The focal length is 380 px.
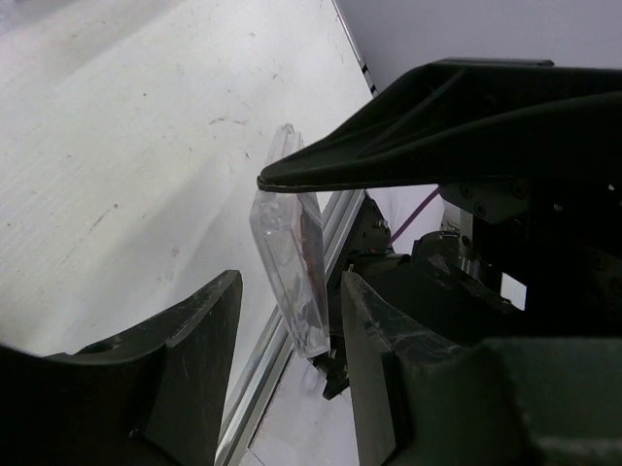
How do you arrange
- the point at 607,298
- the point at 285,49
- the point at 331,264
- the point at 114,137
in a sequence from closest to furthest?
the point at 607,298
the point at 114,137
the point at 285,49
the point at 331,264

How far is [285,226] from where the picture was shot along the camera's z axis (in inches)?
5.01

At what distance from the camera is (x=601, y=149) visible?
87 millimetres

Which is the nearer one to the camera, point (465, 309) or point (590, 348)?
point (590, 348)

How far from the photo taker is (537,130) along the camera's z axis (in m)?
0.094

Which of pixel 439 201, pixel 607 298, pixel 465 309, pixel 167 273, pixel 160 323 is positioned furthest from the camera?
pixel 439 201

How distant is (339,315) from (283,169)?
261 mm

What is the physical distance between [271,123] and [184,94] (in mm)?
90

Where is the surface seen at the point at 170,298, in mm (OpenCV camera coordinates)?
(-87, 40, 248)

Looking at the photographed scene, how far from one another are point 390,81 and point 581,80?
1.533 feet

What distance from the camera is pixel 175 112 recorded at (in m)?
0.254

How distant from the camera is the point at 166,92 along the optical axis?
9.79 inches

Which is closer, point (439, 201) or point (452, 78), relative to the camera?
point (452, 78)

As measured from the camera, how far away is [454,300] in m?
0.157

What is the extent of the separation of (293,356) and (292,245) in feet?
0.787

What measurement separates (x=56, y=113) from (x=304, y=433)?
32.3cm

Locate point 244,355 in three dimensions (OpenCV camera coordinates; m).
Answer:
(-0.047, 0.094, 0.300)

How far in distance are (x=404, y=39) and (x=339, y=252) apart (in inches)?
11.53

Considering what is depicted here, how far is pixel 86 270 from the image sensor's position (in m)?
0.207

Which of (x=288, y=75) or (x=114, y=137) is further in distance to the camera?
(x=288, y=75)

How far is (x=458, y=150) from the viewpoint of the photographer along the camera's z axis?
4.17 inches

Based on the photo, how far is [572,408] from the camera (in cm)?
3.0

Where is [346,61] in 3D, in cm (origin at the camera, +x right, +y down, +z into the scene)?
(4.9, -20.1, 43.7)
